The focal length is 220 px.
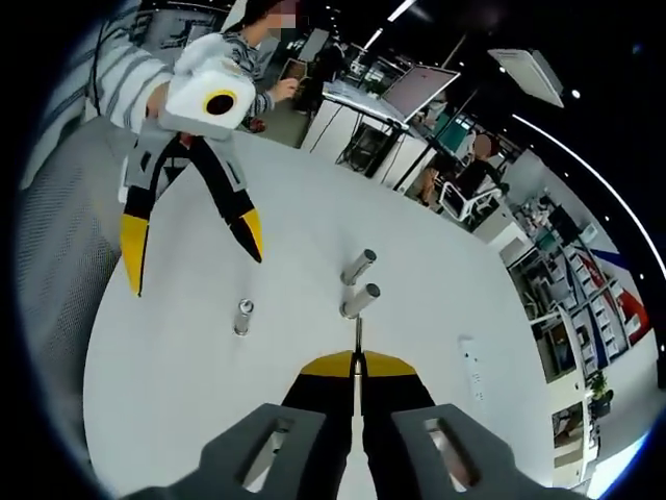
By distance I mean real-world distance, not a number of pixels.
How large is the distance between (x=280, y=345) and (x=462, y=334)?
0.356 metres

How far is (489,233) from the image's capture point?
2797 millimetres

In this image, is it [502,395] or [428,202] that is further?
[428,202]

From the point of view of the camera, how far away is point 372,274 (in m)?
0.366

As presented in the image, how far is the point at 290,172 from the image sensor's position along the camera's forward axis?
43.9 centimetres

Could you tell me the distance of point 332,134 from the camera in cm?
184.6

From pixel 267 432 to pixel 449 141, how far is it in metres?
1.939

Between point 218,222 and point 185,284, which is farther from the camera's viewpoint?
point 218,222

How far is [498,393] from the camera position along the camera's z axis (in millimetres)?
333

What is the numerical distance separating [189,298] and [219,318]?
0.138 feet

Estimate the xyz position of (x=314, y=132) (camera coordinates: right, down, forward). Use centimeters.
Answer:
(-31.0, -117.4, 187.8)

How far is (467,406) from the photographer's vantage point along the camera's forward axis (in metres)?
0.278

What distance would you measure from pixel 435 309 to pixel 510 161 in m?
6.128

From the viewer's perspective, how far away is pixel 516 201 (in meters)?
4.048

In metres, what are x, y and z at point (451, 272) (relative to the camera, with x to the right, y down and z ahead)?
(0.261, 0.044, 0.510)

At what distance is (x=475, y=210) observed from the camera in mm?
3046

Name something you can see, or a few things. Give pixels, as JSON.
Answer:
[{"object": "cotter pin", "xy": [359, 334]}]

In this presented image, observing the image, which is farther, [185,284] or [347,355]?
[185,284]
